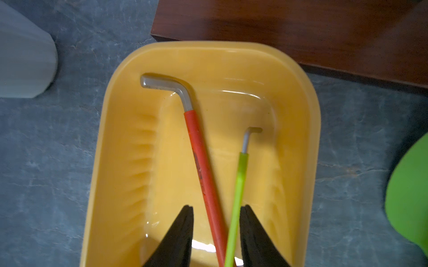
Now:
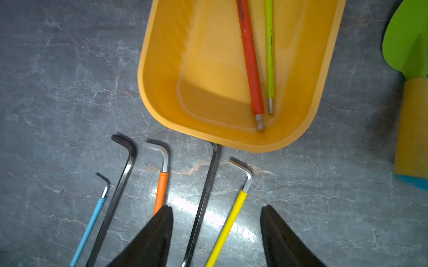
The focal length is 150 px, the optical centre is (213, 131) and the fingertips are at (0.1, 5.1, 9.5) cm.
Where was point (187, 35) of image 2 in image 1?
[147, 186]
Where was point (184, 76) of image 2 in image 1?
[148, 233]
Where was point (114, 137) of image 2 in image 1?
out of view
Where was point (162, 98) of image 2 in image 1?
out of view
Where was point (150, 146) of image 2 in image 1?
out of view
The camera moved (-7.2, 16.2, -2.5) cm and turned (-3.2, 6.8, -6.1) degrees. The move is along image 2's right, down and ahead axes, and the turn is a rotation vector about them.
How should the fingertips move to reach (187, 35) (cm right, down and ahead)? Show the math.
Same point in image 1: (147, 186)
Lens distortion: small
With the camera's turn undone = (147, 186) rotated by (3.2, -6.8, 6.1) degrees = (121, 171)
Parallax in y = 171 − 35 = 136 px
Pixels from centre = 171 − 131 = 40 px
Depth = (focal length × move down − pixels from centre × move ahead) / parallax = (150 × 16.2 − 40 × (-2.5)) / 136 = (2430 − (-100)) / 136 = 2530 / 136 = 18.6 cm
Right of the camera ≈ -3.2 cm
Down from the camera ≈ -11.1 cm
Offset = (right, down, depth) − fingertips = (-3.2, -11.1, 18.6) − (0.1, 5.1, 9.5) = (-3.3, -16.2, 9.1) cm
Would closing now pinch that exact spot? no
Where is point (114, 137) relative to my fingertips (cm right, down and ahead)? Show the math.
Same point in image 1: out of view, so can't triangulate
Depth by eye ≈ 20.9 cm
Right of the camera = (x − centre x) × depth / focal length = (114 − 213) × 20.9 / 150 = -13.8 cm
Down from the camera = (y − centre y) × depth / focal length = (137 − 131) × 20.9 / 150 = 0.8 cm
Offset = (right, down, depth) − fingertips = (-13.8, 0.8, 20.9) − (0.1, 5.1, 9.5) = (-13.9, -4.3, 11.4) cm
Would closing now pinch that exact spot? no
